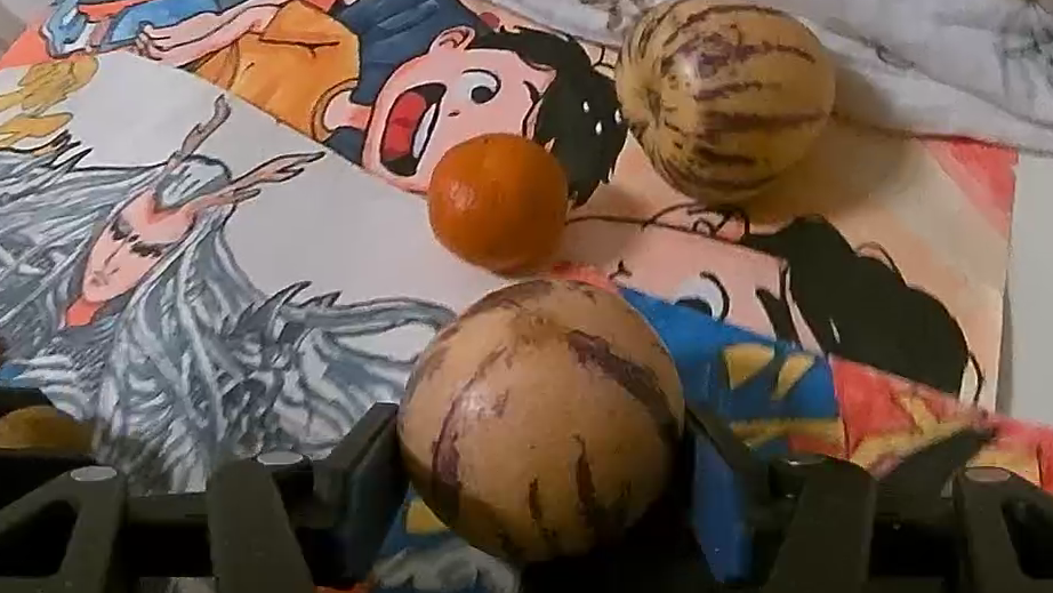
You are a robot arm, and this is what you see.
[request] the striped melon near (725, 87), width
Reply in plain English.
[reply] I'd estimate 50 mm.
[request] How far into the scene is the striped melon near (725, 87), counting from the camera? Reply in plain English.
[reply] It's 190 mm away.
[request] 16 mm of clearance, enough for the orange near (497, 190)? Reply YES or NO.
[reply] NO
